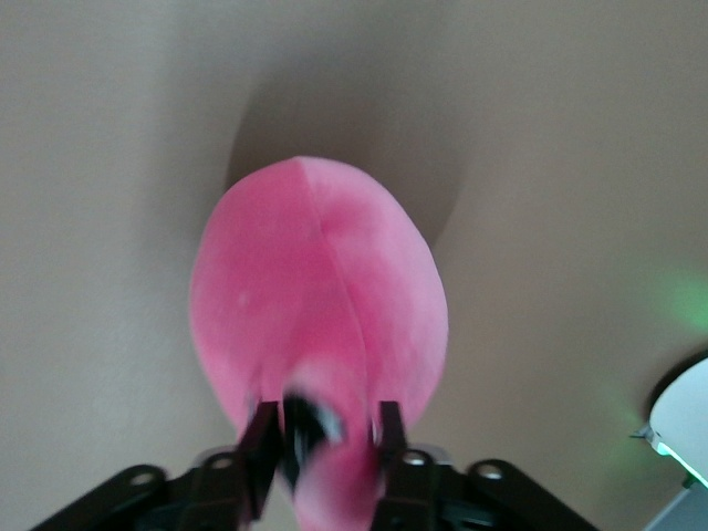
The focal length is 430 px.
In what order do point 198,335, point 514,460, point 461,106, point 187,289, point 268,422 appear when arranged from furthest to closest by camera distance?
point 514,460 → point 187,289 → point 461,106 → point 198,335 → point 268,422

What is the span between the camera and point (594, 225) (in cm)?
35.7

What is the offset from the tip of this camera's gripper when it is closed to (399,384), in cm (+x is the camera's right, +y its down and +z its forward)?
(2.8, -1.4, 0.5)

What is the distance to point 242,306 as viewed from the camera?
17.9 centimetres

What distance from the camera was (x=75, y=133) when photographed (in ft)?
0.786

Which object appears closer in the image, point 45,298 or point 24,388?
point 45,298

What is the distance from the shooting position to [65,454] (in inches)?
13.89

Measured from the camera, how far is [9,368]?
30.3 centimetres

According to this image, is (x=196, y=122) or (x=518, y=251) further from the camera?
(x=518, y=251)

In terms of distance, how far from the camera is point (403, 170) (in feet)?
0.971

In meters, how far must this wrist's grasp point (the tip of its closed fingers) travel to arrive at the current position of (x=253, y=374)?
0.034

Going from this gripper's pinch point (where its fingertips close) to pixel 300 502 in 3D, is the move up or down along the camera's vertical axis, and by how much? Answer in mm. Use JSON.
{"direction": "down", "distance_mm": 19}

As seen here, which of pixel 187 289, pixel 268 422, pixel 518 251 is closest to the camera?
pixel 268 422

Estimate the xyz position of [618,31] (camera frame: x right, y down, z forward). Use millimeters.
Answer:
(173, -156, 280)

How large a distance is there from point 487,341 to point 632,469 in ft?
1.287

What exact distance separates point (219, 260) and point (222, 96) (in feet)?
0.364

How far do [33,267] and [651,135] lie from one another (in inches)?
17.64

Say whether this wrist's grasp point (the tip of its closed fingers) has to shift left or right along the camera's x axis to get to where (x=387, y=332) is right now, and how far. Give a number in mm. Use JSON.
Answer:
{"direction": "right", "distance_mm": 23}

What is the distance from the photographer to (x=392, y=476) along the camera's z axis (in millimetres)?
109

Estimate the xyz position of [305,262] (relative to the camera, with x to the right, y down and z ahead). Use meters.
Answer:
(-0.021, -0.002, 0.181)

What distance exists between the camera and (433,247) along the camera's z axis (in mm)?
333

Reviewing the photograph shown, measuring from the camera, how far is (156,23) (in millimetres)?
223

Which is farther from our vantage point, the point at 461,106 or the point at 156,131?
the point at 461,106

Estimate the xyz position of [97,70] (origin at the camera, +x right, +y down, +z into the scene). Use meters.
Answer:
(-0.139, -0.106, 0.227)

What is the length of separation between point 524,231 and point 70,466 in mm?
428

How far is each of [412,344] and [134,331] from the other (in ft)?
0.744

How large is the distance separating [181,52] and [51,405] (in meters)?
0.280
